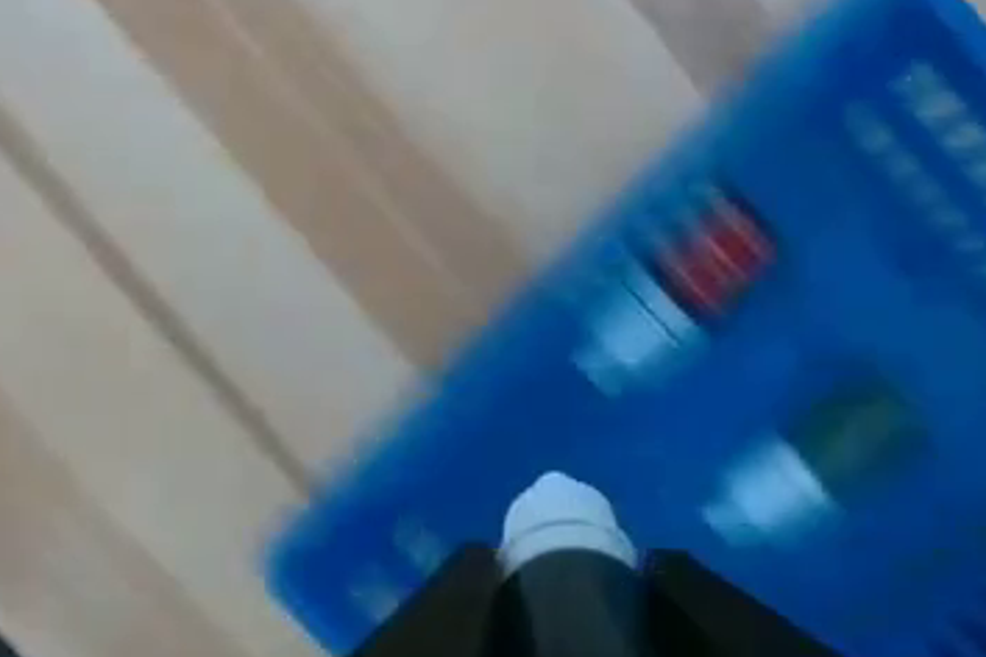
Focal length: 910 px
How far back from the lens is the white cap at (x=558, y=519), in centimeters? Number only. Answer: 10.8
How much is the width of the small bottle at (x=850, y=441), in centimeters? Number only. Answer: 2.2
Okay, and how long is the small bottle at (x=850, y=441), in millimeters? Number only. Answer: 51
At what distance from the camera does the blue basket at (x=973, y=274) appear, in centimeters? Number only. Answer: 19.0
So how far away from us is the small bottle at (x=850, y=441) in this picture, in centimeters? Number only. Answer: 20.5
